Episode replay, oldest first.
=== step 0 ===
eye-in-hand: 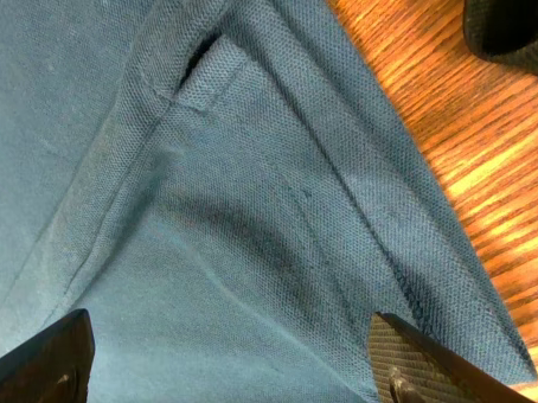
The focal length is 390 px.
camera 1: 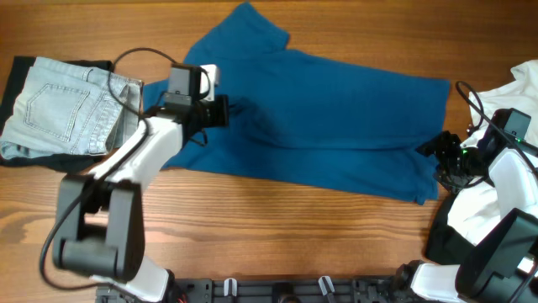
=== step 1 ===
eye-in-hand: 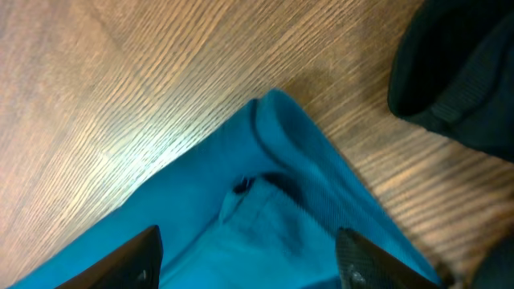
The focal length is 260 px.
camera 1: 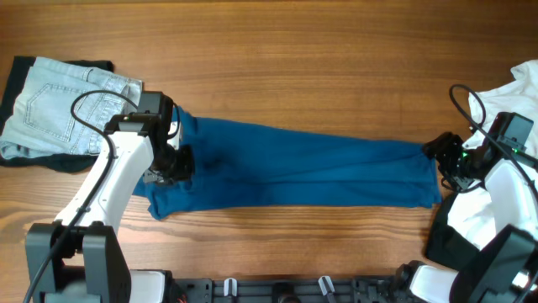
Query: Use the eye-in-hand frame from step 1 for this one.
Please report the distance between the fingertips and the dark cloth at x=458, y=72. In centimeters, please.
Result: 9.6 cm
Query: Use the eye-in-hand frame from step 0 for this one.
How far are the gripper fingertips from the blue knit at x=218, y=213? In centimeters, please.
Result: 5.6 cm
